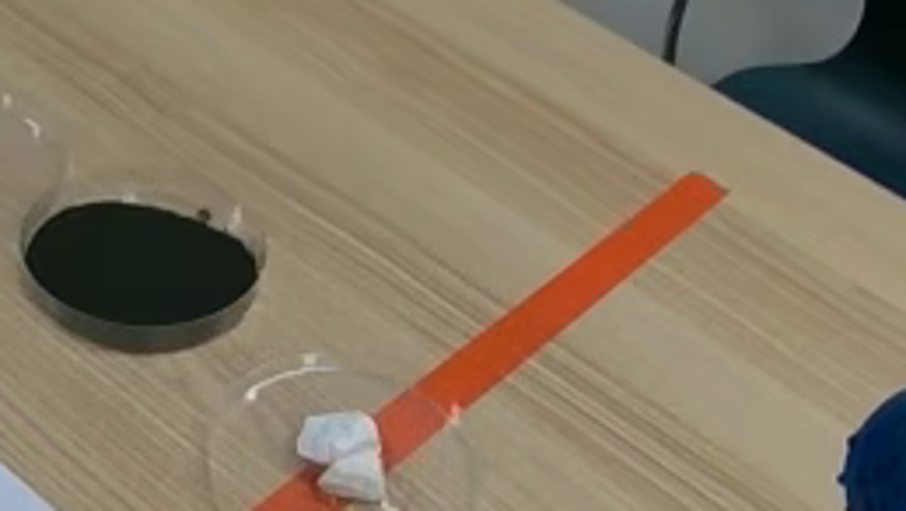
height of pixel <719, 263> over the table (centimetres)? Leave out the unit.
0.0

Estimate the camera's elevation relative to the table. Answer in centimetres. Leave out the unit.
35.3

